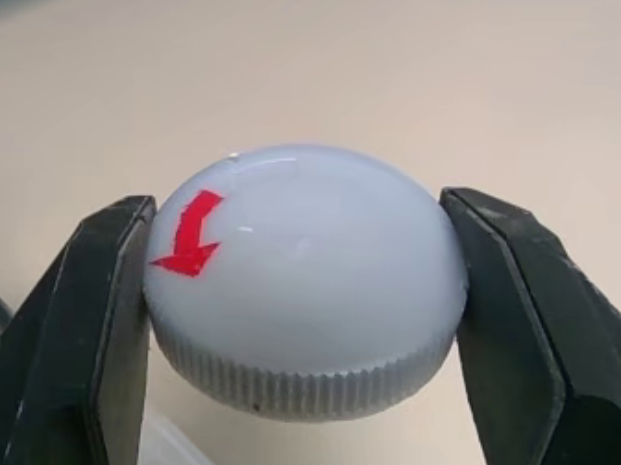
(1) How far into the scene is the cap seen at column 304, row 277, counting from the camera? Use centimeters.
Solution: About 10.5 centimeters from the camera.
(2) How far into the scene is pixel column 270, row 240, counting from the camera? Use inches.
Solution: 4.3 inches or so.
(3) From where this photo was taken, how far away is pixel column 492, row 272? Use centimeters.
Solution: The depth is 10.7 centimeters.
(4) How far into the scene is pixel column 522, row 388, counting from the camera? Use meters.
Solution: I'd say 0.095 meters.
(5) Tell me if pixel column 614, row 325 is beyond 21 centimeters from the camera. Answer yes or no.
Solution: No.
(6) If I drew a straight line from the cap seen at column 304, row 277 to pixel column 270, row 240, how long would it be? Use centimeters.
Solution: It's about 0.8 centimeters.
